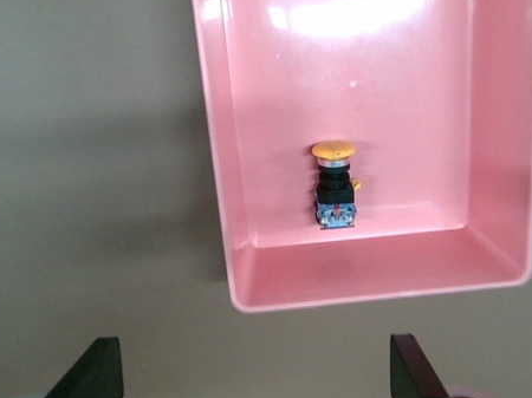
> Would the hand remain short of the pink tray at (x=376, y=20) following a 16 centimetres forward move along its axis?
Yes
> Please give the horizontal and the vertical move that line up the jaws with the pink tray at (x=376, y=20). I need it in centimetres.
About 9.2 centimetres to the right and 16.8 centimetres up.
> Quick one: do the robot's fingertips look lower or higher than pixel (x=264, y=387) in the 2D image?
The robot's fingertips are higher in the 2D image.
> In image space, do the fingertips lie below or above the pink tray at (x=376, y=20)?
The fingertips appear below the pink tray at (x=376, y=20) in the shot.
